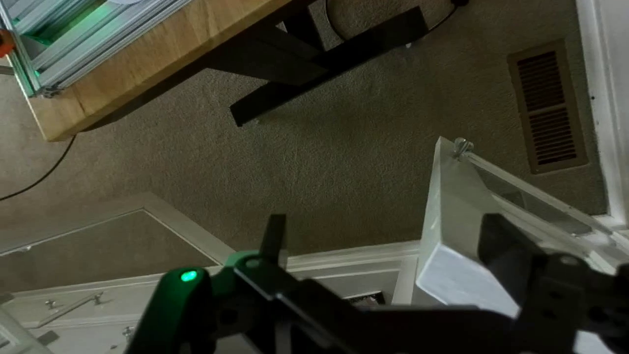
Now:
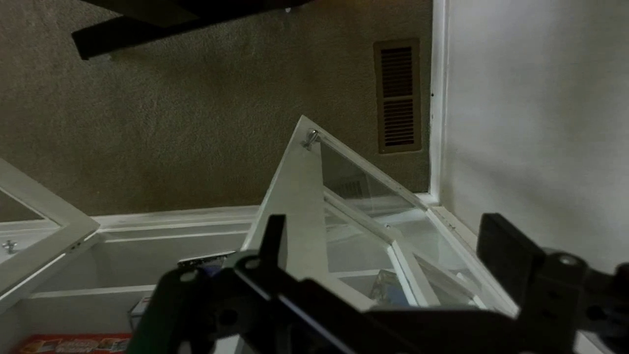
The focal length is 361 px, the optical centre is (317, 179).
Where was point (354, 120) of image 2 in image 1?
[495, 141]
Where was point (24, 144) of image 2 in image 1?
[200, 203]
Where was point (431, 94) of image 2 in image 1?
[591, 97]
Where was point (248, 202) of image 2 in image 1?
[388, 239]
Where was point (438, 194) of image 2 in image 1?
[623, 214]
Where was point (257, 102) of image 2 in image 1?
[387, 139]
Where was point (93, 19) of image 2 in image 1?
[244, 92]
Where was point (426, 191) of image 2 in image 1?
[605, 212]
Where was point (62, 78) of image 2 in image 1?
[224, 145]
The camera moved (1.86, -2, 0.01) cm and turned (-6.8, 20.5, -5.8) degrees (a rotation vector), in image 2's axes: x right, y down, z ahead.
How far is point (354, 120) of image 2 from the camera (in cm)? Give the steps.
In image 1: (495, 141)
Lens distortion: small
With the camera's turn undone = (495, 141) rotated by (6.8, -20.5, 5.8) degrees = (360, 113)
Parallax in y = 113 - 120 = -7 px, too small to triangulate
Depth by eye ~ 113.9 cm
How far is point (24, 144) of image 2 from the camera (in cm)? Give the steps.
In image 1: (200, 203)
Lens distortion: small
With the camera's turn undone = (200, 203) rotated by (6.8, -20.5, 5.8) degrees = (30, 138)
Parallax in x = 30 - 24 = 6 px, too small to triangulate
Depth by eye ~ 115.0 cm
